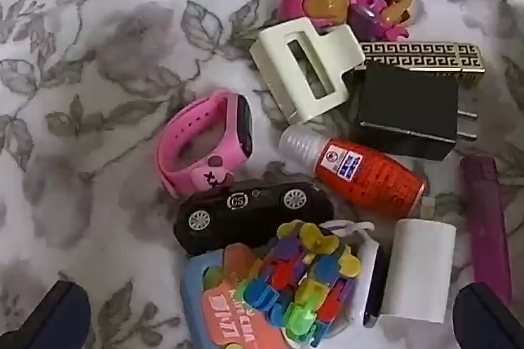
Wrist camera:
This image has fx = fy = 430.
Question: If a tracker's offset is estimated x minus true x (rightward positive), and it put the estimate on the black toy car when the truth was the purple tube, is the offset positive or negative?
Answer: negative

Question: From the camera's view, to catch the black toy car before it topples sideways into the purple tube, put the support on its left or right side?
Answer: right

